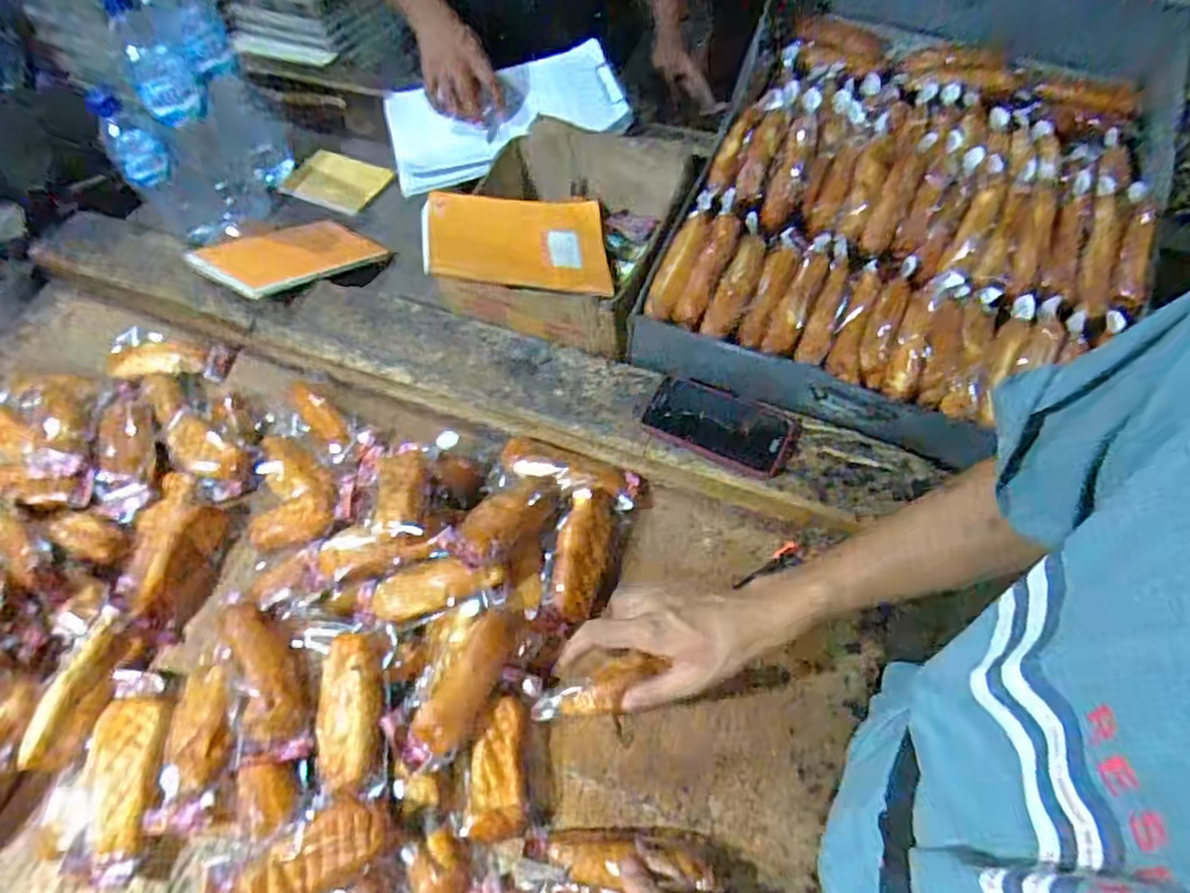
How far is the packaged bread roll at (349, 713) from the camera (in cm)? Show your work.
Edges: (353, 632), (345, 792)
True size parallel to the image plane ~ 13.3 cm
Apparent size = sqrt((353 - 345)**2 + (792 - 632)**2) = 160 px
Focal length ~ 670 px
Depth = focal length * true size / apparent size = 670 * 13.3 / 160 = 55.7 cm
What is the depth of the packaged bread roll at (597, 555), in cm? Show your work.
Edges: (605, 487), (567, 623)
True size parallel to the image plane ~ 13.9 cm
Apparent size = sqrt((605 - 567)**2 + (623 - 487)**2) = 141 px
Depth = focal length * true size / apparent size = 670 * 13.9 / 141 = 66.0 cm
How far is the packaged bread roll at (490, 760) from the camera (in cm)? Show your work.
Edges: (503, 695), (493, 842)
True size parallel to the image plane ~ 12.3 cm
Apparent size = sqrt((503 - 493)**2 + (842 - 695)**2) = 147 px
Depth = focal length * true size / apparent size = 670 * 12.3 / 147 = 56.1 cm
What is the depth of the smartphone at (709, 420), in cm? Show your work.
Edges: (648, 402), (792, 451)
True size parallel to the image plane ~ 15.5 cm
Apparent size = sqrt((792 - 648)**2 + (451 - 402)**2) = 152 px
Depth = focal length * true size / apparent size = 670 * 15.5 / 152 = 68.3 cm
